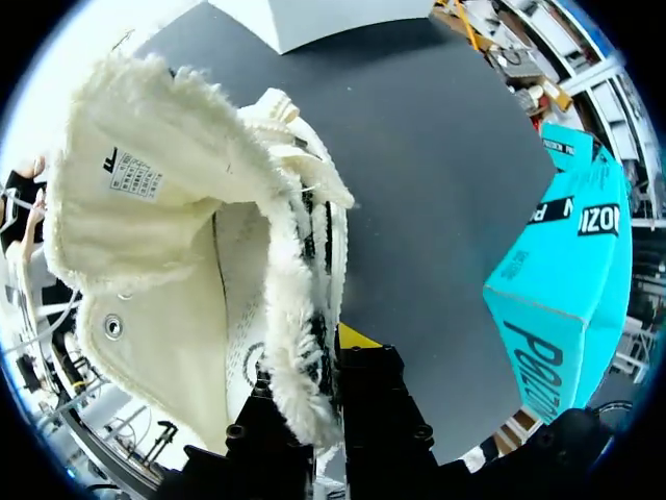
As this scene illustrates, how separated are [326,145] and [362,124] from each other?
0.047m

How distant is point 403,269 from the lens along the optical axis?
21.9 cm

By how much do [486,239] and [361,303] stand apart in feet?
0.554

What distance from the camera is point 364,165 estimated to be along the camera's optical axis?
212mm

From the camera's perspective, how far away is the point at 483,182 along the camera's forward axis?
0.708 feet

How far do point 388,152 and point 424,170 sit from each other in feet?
0.141

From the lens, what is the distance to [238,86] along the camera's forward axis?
203 mm

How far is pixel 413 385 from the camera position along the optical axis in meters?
0.228

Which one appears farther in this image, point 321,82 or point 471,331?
point 471,331

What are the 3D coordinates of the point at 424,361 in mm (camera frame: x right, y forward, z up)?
(109, 226, -140)

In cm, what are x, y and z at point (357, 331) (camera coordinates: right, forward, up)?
(2.5, 21.9, -8.9)

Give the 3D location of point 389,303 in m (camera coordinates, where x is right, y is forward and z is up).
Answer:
(0.058, 0.221, -0.059)

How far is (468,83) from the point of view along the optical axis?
0.683ft

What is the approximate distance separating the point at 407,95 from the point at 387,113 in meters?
0.042

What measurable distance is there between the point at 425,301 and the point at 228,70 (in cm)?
38.4

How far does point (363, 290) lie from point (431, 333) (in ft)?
0.330

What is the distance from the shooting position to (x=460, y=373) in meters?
0.229

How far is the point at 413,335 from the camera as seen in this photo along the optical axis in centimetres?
22.4

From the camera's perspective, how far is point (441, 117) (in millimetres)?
211
